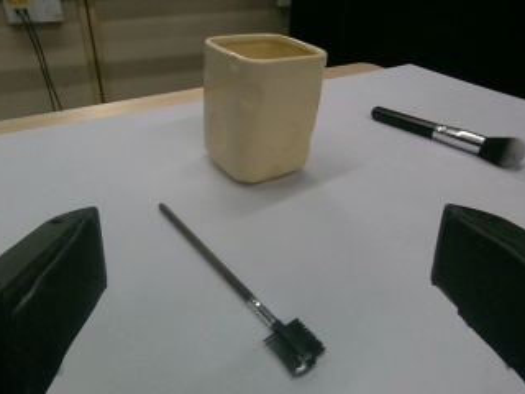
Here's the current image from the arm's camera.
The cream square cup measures 3.8 inches across.
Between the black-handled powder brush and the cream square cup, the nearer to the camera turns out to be the cream square cup.
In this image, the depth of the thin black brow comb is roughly 7.4 inches.
